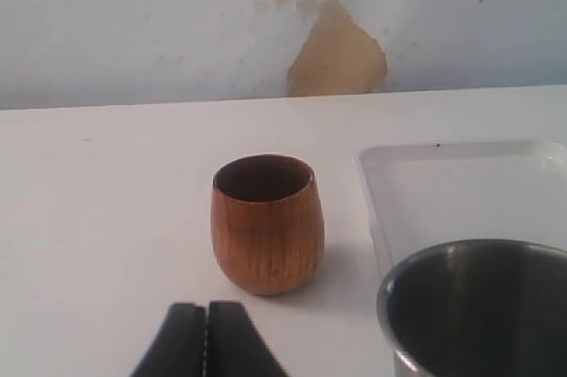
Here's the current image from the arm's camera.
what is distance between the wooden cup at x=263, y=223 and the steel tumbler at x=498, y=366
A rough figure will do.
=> Somewhere around 6 in.
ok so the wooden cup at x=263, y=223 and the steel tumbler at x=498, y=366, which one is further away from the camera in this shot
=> The wooden cup, it's more distant.
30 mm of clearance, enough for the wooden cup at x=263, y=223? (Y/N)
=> N
